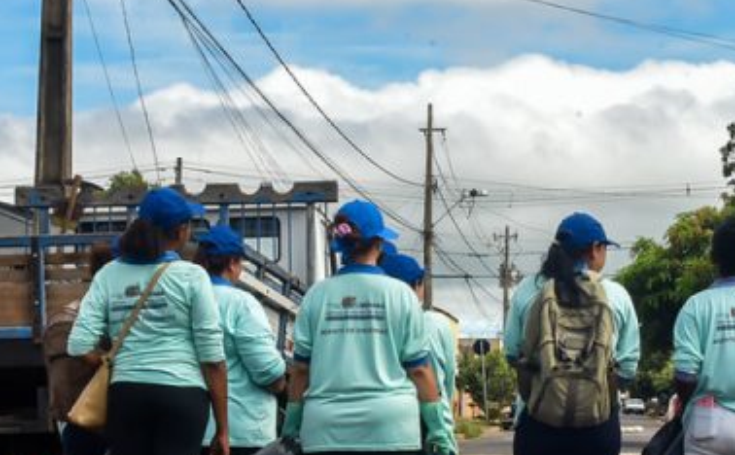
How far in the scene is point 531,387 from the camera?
6703 millimetres

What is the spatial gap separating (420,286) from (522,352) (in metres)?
1.78

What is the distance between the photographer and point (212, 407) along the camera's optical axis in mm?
6855

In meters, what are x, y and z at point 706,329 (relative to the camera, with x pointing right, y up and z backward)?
(1.36, -0.41, -6.77)

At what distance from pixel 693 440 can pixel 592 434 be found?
0.42 m

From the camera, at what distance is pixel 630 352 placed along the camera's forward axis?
22.4 feet

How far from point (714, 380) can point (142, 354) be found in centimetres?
226

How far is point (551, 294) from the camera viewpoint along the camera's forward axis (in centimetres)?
675

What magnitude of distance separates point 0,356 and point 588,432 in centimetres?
380

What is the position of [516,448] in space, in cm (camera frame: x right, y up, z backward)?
(61, -90, -687)

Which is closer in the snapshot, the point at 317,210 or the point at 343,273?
the point at 343,273

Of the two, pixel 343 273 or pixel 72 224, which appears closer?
pixel 343 273

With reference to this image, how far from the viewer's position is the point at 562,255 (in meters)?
6.82

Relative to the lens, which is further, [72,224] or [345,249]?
[72,224]

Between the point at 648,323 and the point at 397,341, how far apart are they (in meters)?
46.9

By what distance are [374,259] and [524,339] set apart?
0.70m

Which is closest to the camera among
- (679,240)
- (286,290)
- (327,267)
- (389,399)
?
(389,399)

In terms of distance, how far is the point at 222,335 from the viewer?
23.2 ft

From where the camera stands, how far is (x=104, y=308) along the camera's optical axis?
6794 millimetres

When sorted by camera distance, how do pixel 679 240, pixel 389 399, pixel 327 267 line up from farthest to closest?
1. pixel 679 240
2. pixel 327 267
3. pixel 389 399

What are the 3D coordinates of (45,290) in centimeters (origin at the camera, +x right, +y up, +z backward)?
(-175, -34, -921)

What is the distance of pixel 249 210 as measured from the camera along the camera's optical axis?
14798 mm

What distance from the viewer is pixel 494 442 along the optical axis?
45148 mm
